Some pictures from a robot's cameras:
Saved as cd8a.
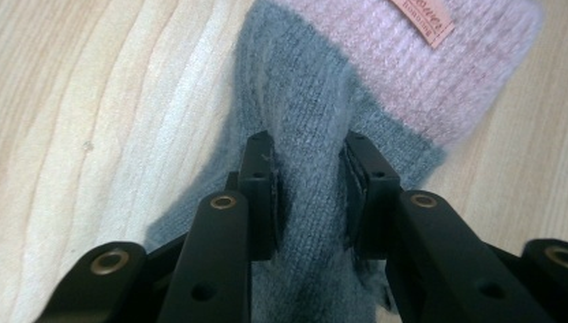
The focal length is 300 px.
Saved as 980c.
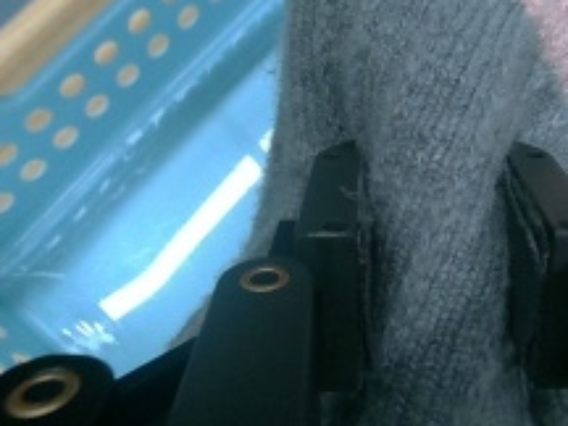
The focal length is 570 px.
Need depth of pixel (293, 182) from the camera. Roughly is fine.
0.13m.
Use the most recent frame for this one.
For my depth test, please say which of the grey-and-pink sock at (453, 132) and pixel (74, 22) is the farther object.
Pixel (74, 22).
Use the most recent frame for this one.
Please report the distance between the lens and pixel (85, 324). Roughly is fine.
0.22m.
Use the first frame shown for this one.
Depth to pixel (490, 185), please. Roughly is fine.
0.12m.
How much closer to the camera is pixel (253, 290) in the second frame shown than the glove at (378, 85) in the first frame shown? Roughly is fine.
0.04m.
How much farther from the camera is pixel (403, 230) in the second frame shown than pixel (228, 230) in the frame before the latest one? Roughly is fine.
0.03m.
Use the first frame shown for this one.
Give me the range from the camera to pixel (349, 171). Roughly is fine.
0.09m.
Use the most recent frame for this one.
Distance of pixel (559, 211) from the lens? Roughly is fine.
0.08m.
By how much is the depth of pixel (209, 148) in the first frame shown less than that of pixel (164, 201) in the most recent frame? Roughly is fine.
0.11m.
